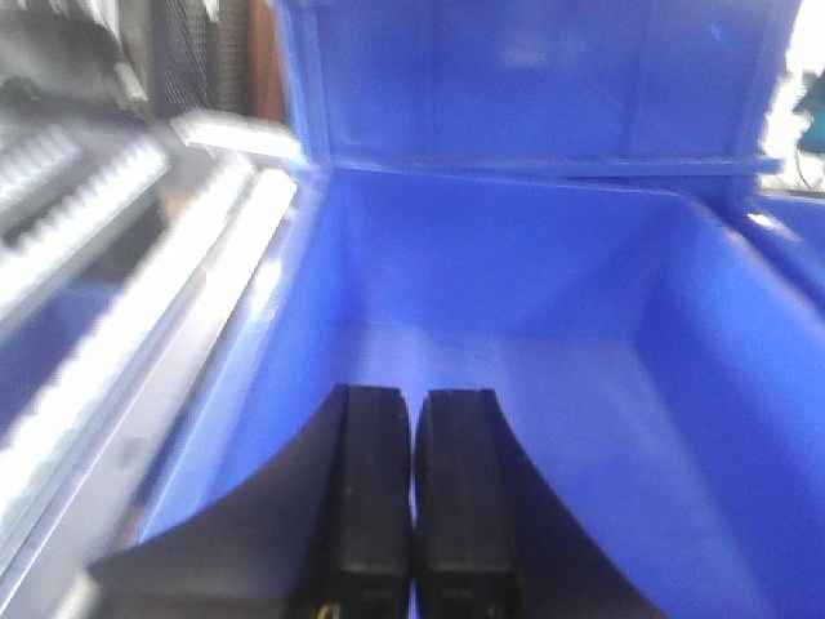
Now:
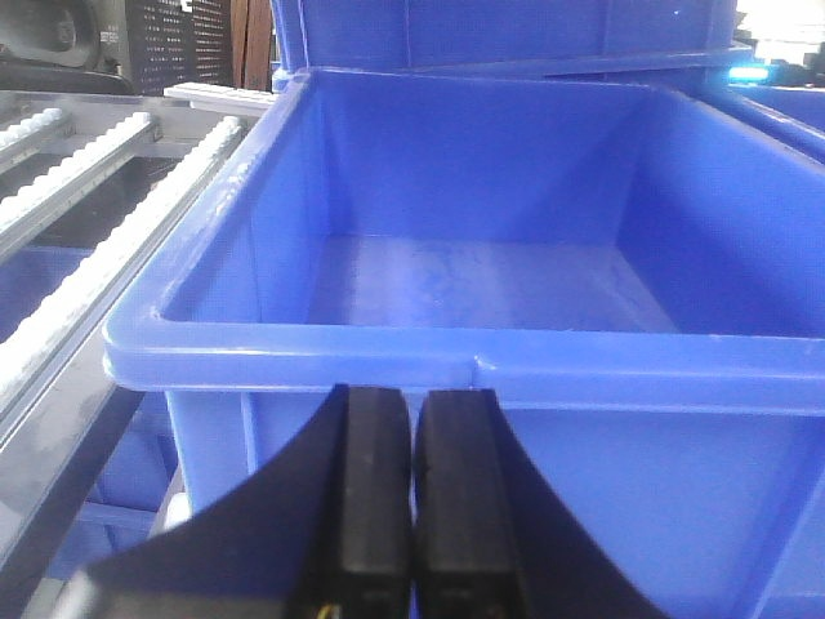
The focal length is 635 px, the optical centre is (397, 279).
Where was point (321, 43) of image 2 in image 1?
[341, 133]
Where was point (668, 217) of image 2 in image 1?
[686, 338]
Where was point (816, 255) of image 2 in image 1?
out of view
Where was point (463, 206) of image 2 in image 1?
[476, 300]
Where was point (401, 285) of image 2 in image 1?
[409, 388]
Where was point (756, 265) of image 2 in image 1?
[775, 425]
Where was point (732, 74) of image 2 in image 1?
[760, 181]
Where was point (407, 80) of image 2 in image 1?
[426, 179]
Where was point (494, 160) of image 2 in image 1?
[510, 258]
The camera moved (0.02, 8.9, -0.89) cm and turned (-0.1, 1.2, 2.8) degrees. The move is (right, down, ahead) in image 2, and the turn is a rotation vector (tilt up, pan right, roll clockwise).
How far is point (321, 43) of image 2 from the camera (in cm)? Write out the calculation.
Match in image 1: (341, 133)
Lens distortion: small
With the camera's turn undone = (341, 133) rotated by (0.1, -1.2, -2.8) degrees = (320, 135)
Shift in y = 135 - 43 = 92 px
Pixels from centre = 135 - 279 = -144 px
Depth = (focal length · move down - pixels from centre · move ahead) / shift = (635 · 8.9 - (-144) · (-0.89)) / 92 = (5651.5 - 128.16) / 92 = 5523.34 / 92 = 60.0 cm
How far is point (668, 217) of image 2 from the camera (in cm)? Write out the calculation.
Match in image 1: (686, 338)
Lens distortion: small
With the camera's turn undone = (686, 338) rotated by (0.1, -1.2, -2.8) degrees = (673, 323)
Shift in y = 323 - 217 = 106 px
Pixels from centre = 323 - 279 = 44 px
Depth = (focal length · move down - pixels from centre · move ahead) / shift = (635 · 8.9 - 44 · (-0.89)) / 106 = (5651.5 - (-39.16)) / 106 = 5690.66 / 106 = 53.7 cm
